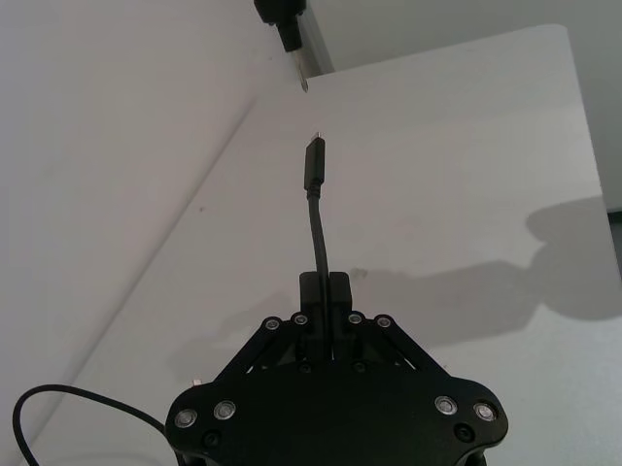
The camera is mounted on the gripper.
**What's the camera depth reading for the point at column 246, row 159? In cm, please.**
61 cm.

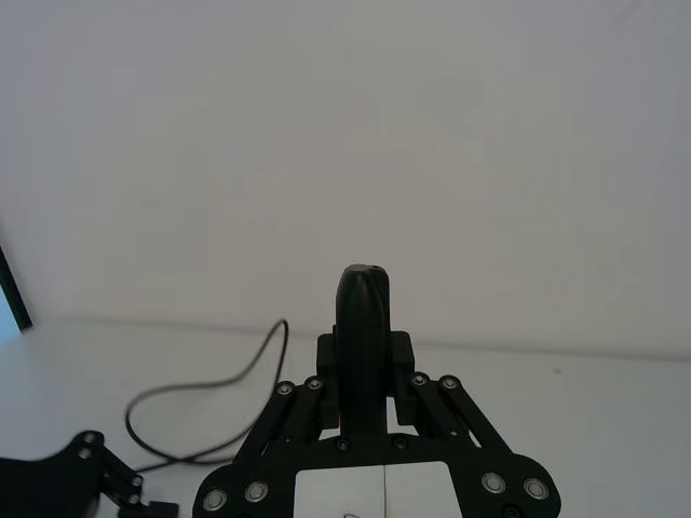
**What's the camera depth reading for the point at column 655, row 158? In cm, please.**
46 cm.

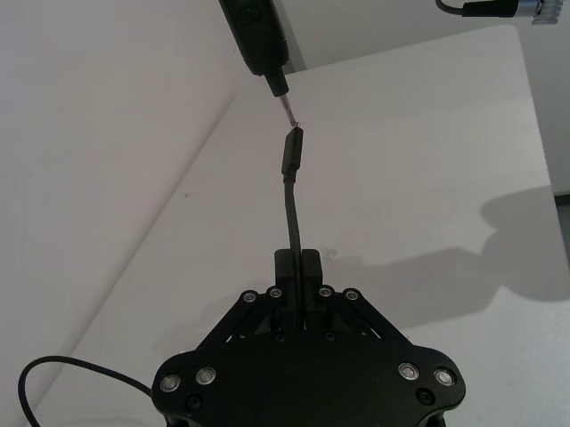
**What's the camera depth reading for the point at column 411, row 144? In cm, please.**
47 cm.

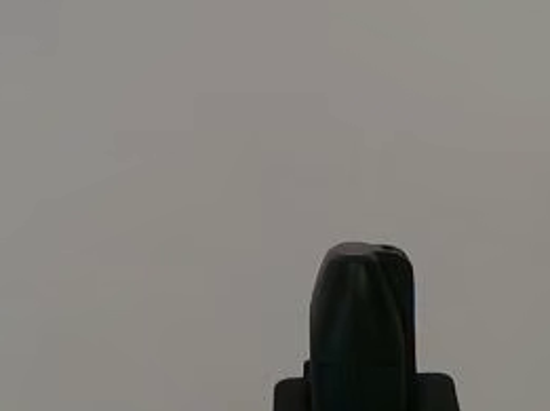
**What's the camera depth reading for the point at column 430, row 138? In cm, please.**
48 cm.

